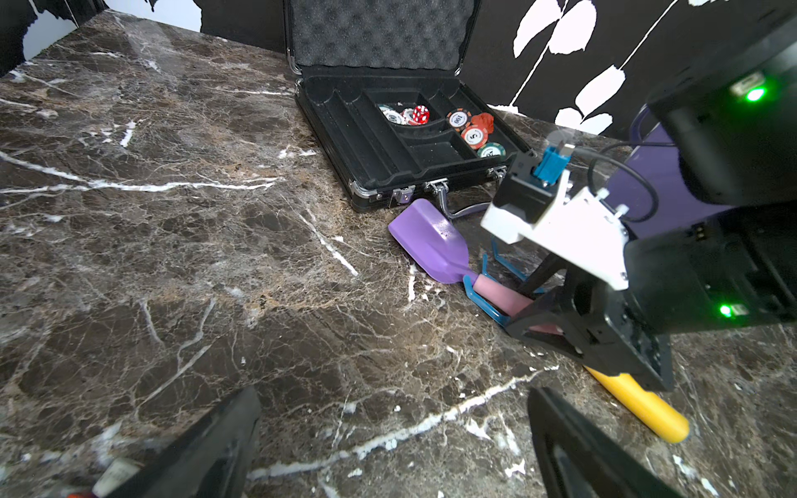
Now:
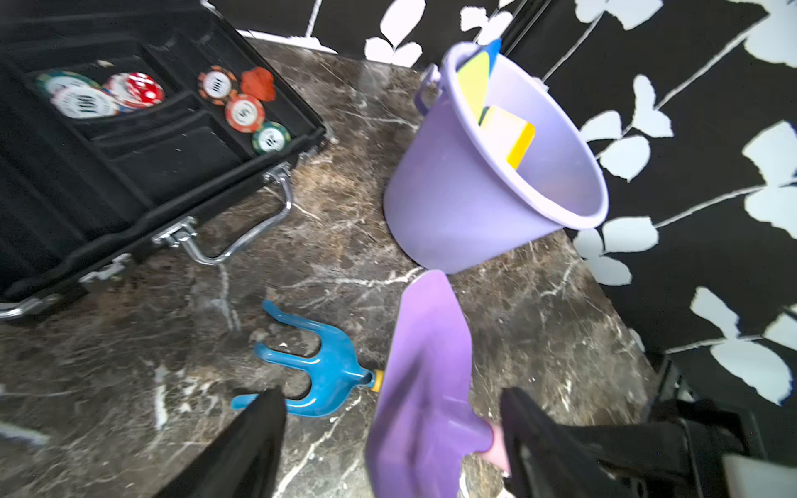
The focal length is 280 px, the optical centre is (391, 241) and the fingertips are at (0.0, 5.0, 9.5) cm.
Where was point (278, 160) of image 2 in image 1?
[497, 163]
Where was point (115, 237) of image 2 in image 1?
[412, 174]
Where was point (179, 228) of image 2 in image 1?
[439, 181]
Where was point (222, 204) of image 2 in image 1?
[458, 182]
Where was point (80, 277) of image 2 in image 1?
[393, 189]
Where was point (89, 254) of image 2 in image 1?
[400, 177]
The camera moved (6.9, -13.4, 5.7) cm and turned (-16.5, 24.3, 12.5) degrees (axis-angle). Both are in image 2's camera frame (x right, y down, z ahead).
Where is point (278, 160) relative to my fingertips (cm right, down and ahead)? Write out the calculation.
Same point in image 1: (497, 163)
Lens distortion: small
With the camera's turn undone = (497, 163) rotated by (16.5, -24.3, -12.5) degrees = (349, 62)
Parallax in y = 62 − 160 = -98 px
Pixels from centre = 62 − 241 = -179 px
Depth = (focal length × move down − pixels from centre × move ahead) / parallax = (280 × (-13.4) − (-179) × 5.7) / (-98) = (-3752 − (-1020.3)) / (-98) = -2731.7 / (-98) = 27.9 cm
Right of the camera ≈ -11.3 cm
Down from the camera ≈ -7.6 cm
Offset = (right, down, depth) − fingertips = (-11.3, -7.6, 27.9) − (0.0, 5.0, 9.5) = (-11.3, -12.6, 18.4) cm
Is that point where the fingertips would close? no
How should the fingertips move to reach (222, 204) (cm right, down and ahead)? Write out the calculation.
Same point in image 1: (458, 182)
Lens distortion: small
With the camera's turn undone = (458, 182) rotated by (16.5, -24.3, -12.5) degrees = (312, 88)
Parallax in y = 88 − 204 = -116 px
Pixels from centre = 88 − 241 = -153 px
Depth = (focal length × move down − pixels from centre × move ahead) / parallax = (280 × (-13.4) − (-153) × 5.7) / (-116) = (-3752 − (-872.1)) / (-116) = -2879.9 / (-116) = 24.8 cm
Right of the camera ≈ -15.0 cm
Down from the camera ≈ -3.1 cm
Offset = (right, down, depth) − fingertips = (-15.0, -3.1, 24.8) − (0.0, 5.0, 9.5) = (-15.0, -8.1, 15.3) cm
Is that point where the fingertips would close? no
